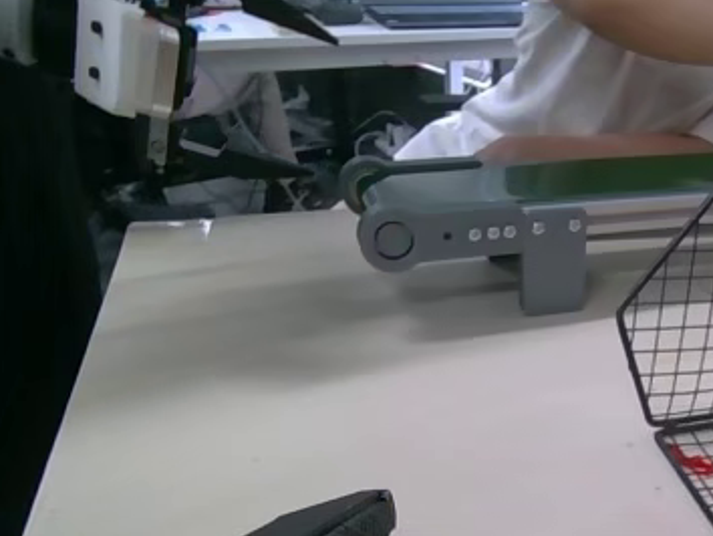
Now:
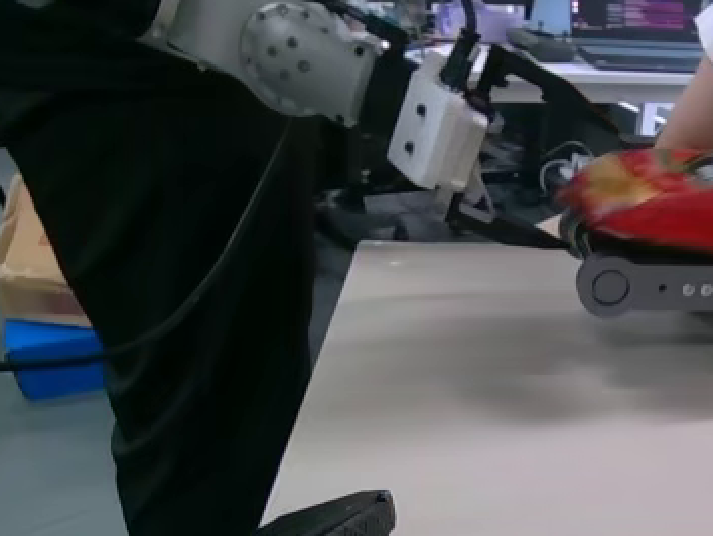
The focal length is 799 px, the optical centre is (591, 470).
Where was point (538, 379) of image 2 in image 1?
[333, 341]
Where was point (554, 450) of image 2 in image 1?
[353, 408]
